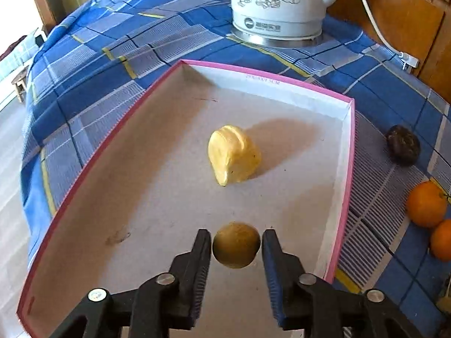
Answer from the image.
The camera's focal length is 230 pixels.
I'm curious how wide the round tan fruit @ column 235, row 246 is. Around 23 mm across.
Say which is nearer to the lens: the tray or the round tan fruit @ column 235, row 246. The round tan fruit is the nearer one.
